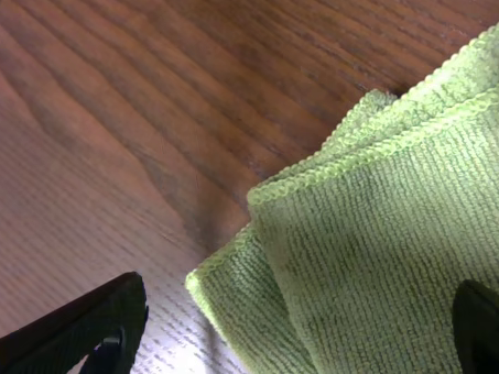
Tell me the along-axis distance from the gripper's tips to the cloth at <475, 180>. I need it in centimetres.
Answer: 2.0 cm
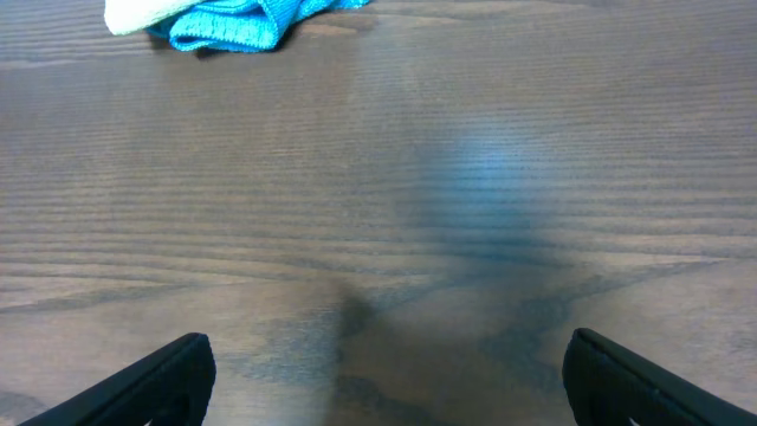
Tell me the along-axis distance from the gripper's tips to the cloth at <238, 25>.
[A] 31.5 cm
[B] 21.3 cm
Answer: B
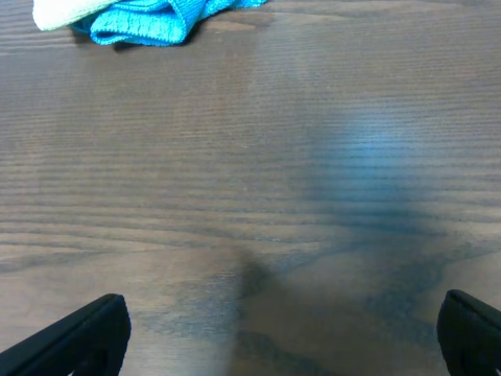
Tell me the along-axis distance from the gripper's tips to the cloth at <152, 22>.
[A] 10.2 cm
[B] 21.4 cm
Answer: B
